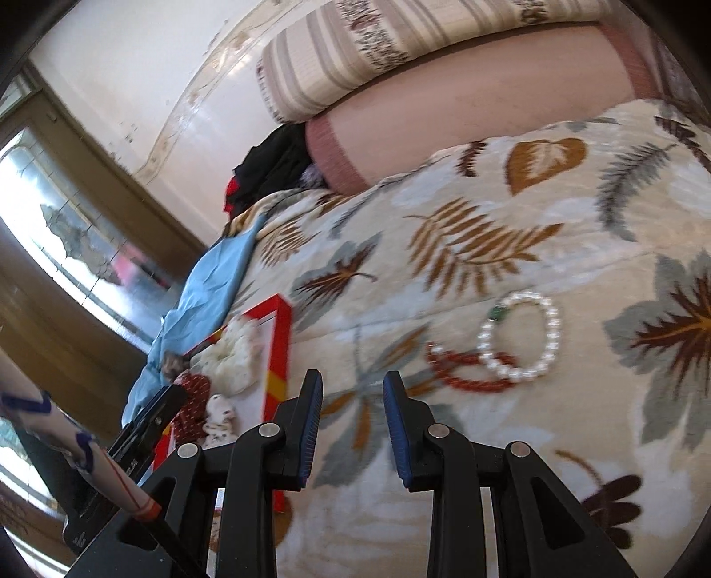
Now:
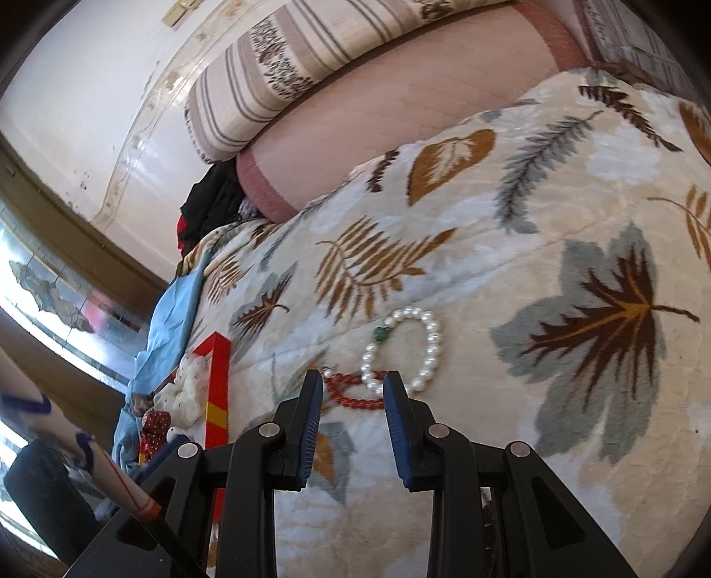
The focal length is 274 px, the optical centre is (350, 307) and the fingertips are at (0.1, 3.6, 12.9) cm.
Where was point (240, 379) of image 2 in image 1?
[307, 349]
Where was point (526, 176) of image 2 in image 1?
[620, 190]
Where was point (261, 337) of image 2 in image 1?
[338, 305]
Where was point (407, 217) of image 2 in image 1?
[511, 205]
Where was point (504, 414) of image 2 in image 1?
[616, 400]
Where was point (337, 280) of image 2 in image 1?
[436, 255]
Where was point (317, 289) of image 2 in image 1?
[412, 262]
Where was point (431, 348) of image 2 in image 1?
[553, 333]
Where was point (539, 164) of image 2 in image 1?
[630, 181]
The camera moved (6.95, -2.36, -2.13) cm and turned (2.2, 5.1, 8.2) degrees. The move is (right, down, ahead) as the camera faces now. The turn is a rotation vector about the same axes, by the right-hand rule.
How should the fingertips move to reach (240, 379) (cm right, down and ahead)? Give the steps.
In image 1: (307, 349)
Lens distortion: too large to triangulate
Depth ≈ 30.7 cm
Right of the camera ≈ -13.5 cm
Down from the camera ≈ 8.8 cm
From the fingertips = (right, down, depth) - fingertips = (-13.5, 8.8, 30.7) - (0.1, 3.6, 12.9) = (-13.6, 5.2, 17.8) cm
Would the fingertips close on that exact spot? no
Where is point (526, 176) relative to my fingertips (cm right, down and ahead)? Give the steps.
In image 1: (620, 190)
Lens distortion: too large to triangulate
Depth ≈ 19.9 cm
Right of the camera ≈ 16.8 cm
Down from the camera ≈ -12.5 cm
From the fingertips = (right, down, depth) - fingertips = (16.8, -12.5, 19.9) - (0.1, 3.6, 12.9) = (16.7, -16.1, 7.0) cm
Would the fingertips close on that exact spot? no
